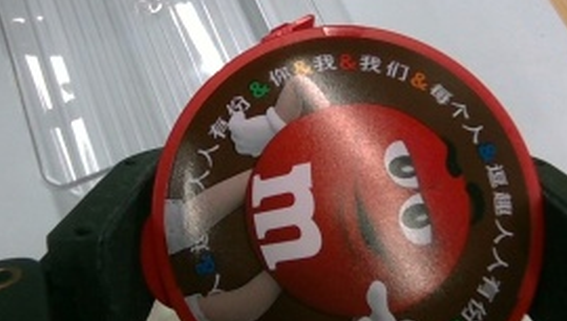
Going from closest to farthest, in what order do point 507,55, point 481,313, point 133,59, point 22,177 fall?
point 481,313, point 22,177, point 133,59, point 507,55

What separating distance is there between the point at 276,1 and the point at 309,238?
0.937ft

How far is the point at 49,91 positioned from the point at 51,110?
0.01m

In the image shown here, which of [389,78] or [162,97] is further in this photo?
[162,97]

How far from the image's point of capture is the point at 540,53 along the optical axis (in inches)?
13.67

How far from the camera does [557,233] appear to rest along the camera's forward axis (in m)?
0.07

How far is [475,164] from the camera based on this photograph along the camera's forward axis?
0.08m

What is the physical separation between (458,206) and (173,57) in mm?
265

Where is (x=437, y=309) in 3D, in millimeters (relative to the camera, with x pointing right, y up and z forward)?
(25, -24, 75)

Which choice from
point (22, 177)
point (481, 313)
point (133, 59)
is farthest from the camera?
point (133, 59)

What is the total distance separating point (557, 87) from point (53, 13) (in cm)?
36.8

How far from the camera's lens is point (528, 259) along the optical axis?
0.07 meters

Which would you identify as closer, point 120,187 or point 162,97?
point 120,187

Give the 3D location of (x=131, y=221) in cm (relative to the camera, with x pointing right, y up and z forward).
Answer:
(-2.5, -1.0, 7.5)

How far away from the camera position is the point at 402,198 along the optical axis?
7.7 cm

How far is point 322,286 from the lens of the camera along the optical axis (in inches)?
2.95

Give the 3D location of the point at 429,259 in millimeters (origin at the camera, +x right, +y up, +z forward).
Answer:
(24, -16, 76)

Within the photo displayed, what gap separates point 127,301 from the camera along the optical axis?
7.2 centimetres

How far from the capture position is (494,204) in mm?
77

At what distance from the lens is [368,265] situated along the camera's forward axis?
0.247 feet

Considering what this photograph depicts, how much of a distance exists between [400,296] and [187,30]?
0.28 meters

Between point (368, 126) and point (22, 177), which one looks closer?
point (368, 126)
